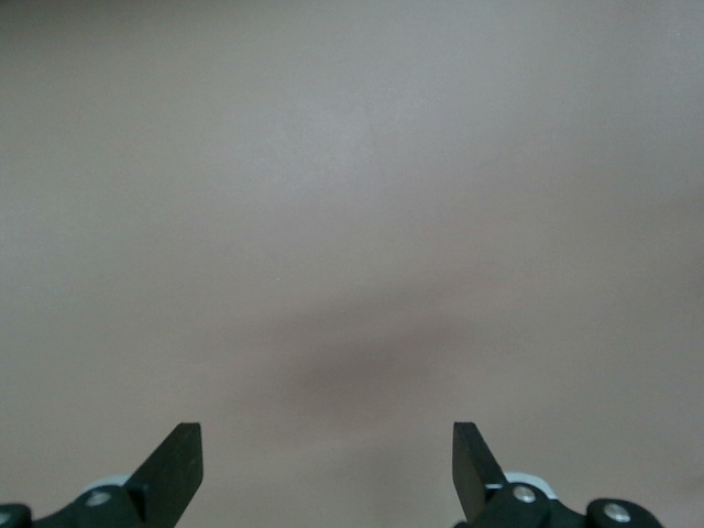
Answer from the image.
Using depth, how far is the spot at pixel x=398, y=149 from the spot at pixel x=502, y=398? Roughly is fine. 15 inches
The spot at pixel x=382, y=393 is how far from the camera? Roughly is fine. 24 inches
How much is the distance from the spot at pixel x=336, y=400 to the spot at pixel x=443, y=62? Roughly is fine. 19 inches
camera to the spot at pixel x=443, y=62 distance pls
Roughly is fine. 22 inches
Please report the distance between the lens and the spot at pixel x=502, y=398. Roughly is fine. 24 inches
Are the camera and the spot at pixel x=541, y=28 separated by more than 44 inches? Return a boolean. False
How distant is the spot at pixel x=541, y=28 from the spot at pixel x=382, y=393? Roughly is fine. 21 inches
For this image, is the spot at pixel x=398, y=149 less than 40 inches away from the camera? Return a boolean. True
